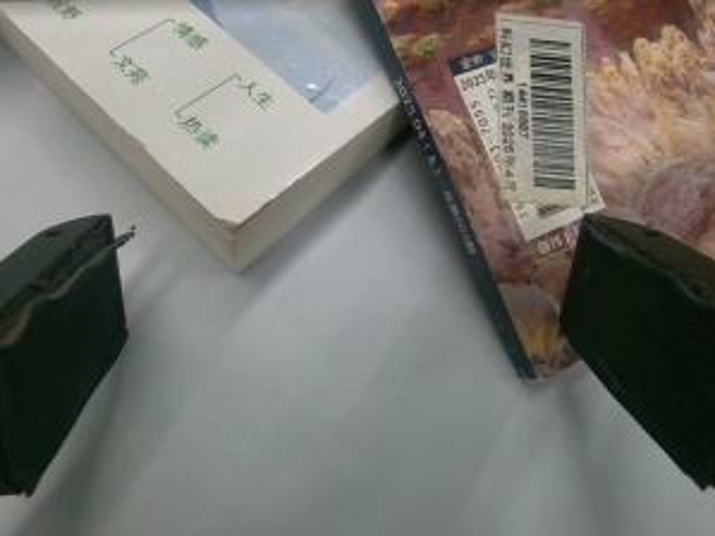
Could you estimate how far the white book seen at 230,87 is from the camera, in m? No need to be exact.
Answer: It's about 0.10 metres away.
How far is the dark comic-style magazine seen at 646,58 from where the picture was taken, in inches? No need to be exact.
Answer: Close to 4 inches.
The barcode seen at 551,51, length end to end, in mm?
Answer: Looks like 32 millimetres.
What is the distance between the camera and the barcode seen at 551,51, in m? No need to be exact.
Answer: It's roughly 0.11 metres from the lens.
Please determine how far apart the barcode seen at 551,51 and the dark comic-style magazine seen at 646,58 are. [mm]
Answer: ~23 millimetres
